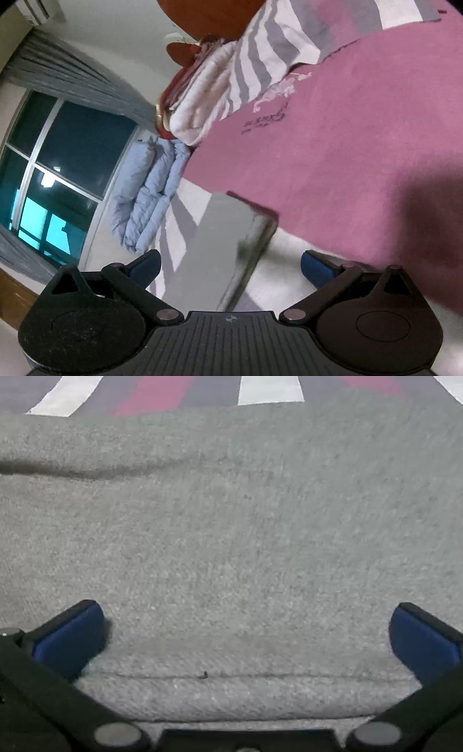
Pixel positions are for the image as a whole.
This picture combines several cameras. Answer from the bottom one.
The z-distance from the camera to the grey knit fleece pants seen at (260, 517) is 19.5 cm.
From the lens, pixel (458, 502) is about 20.5 cm away.
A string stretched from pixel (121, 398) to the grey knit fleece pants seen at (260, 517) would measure 22.7 cm.
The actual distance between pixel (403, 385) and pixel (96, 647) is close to 35.3 cm.
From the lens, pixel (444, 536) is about 18.4 cm away.
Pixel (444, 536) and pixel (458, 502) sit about 3.6 cm from each other.
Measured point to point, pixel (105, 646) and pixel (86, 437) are 12.5 cm apart.
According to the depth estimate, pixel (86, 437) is 21.5 cm from the camera.
